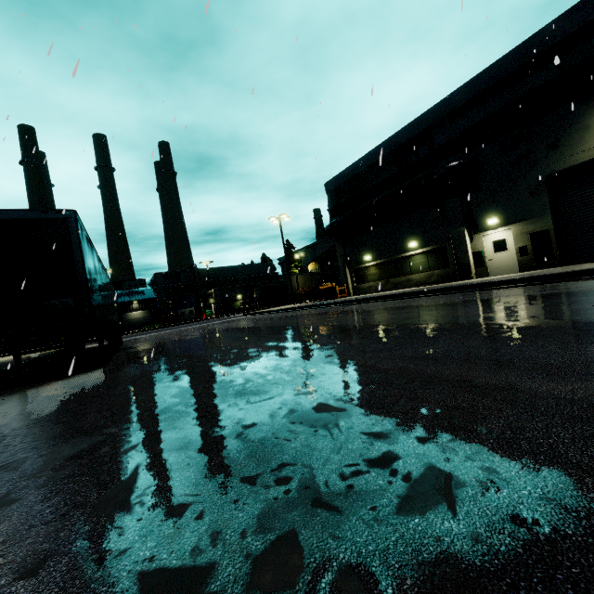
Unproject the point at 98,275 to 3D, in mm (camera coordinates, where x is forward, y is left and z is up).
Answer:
(10922, 7287, 802)

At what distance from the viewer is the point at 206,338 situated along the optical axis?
37.1 ft

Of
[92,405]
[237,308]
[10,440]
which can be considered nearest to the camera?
[10,440]

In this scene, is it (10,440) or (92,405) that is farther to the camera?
(92,405)

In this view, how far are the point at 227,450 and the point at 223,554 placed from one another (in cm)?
83

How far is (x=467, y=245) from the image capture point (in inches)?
701

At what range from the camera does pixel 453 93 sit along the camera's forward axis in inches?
677

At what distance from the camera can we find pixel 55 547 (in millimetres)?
1298

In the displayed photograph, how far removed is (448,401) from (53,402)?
525 cm

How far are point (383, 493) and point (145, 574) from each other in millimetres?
958

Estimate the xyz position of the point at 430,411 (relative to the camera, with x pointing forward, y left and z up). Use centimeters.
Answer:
(197, -89, -76)

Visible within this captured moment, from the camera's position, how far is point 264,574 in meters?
0.99

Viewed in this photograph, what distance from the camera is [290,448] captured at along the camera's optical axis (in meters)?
1.80

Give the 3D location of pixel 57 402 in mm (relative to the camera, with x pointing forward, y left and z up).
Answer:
(4328, 3496, -1535)

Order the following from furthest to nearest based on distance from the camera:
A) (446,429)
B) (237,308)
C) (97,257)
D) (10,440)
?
(237,308), (97,257), (10,440), (446,429)

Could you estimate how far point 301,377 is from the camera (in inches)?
133

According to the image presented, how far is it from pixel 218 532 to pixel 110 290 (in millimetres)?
18649

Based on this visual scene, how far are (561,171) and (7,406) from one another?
20701 mm

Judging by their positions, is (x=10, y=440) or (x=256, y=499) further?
(x=10, y=440)

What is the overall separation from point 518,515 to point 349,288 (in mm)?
26523

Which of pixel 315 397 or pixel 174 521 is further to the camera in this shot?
pixel 315 397

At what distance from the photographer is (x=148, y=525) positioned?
1.33m

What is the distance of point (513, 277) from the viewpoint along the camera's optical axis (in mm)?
12078
